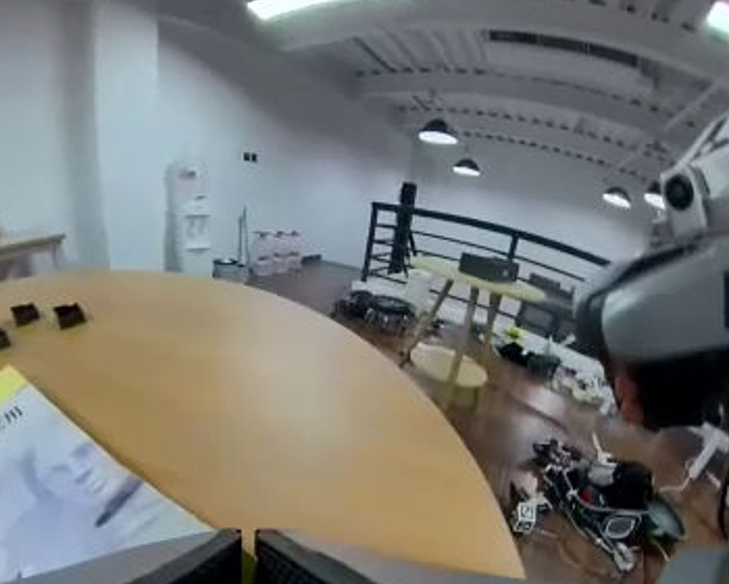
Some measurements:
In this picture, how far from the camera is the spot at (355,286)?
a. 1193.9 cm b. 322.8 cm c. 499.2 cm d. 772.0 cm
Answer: b
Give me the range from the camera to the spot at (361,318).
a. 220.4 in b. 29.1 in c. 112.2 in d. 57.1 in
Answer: c
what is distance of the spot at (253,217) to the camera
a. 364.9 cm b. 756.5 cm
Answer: a
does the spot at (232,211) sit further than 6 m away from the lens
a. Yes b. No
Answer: b
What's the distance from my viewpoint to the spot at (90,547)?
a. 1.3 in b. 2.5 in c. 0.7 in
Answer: b
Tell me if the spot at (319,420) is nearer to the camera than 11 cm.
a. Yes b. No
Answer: b
